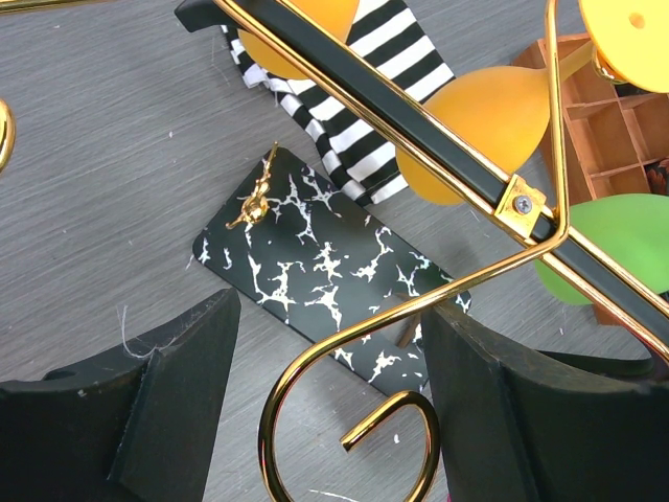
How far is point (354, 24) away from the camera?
0.46 meters

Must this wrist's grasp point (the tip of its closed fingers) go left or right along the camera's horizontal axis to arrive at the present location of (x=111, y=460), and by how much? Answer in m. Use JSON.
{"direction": "left", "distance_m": 0.034}

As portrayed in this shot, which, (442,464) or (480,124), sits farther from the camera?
(442,464)

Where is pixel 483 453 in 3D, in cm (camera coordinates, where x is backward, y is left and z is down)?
(-8.9, -3.2, 4.4)

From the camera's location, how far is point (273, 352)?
394 mm

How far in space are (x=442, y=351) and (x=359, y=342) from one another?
0.930 feet

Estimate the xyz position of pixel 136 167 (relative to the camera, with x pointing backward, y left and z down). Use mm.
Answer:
(-387, 188, -81)

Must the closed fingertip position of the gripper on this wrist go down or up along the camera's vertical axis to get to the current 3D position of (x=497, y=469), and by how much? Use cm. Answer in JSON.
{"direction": "down", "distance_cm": 2.6}

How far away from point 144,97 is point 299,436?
0.36 metres

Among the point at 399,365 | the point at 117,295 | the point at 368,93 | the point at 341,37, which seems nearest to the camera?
the point at 368,93

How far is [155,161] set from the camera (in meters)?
0.39

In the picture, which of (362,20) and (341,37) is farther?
(362,20)

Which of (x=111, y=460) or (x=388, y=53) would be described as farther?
(x=388, y=53)

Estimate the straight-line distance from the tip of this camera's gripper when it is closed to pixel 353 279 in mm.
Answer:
256

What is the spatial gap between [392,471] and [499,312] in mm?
206

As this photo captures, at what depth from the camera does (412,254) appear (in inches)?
16.72

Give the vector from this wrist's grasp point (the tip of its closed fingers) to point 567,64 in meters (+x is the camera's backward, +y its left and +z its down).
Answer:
(-0.064, -0.125, -0.116)

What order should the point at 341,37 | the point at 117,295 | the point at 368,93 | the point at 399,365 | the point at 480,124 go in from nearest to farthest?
the point at 368,93
the point at 480,124
the point at 341,37
the point at 117,295
the point at 399,365

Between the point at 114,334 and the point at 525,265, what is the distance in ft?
1.45

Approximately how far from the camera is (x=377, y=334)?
40.2cm

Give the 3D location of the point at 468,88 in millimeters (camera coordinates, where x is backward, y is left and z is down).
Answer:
(-255, -84, -103)

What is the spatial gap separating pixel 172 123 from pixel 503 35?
0.42 m

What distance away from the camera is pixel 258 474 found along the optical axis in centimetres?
37.4

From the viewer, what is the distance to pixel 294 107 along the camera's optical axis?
1.398 feet

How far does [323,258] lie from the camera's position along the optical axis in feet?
1.31

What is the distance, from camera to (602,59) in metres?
0.17

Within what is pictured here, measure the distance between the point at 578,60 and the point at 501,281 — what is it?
301mm
